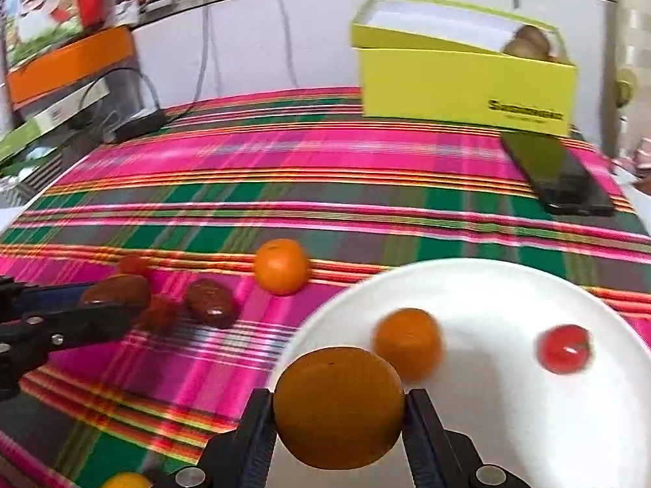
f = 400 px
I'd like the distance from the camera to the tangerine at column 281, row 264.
23.6 cm

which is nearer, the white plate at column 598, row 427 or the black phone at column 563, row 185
The white plate

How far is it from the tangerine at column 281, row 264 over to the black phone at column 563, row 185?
26.0 cm

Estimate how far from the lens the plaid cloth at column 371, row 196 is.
33.1 cm

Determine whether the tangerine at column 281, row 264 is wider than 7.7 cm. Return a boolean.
False

